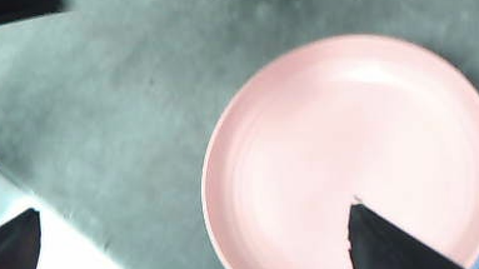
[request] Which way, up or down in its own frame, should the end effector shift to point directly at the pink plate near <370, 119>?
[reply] down
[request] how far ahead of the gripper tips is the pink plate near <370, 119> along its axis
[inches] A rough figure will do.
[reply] approx. 11 in
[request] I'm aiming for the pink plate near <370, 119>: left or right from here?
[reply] right
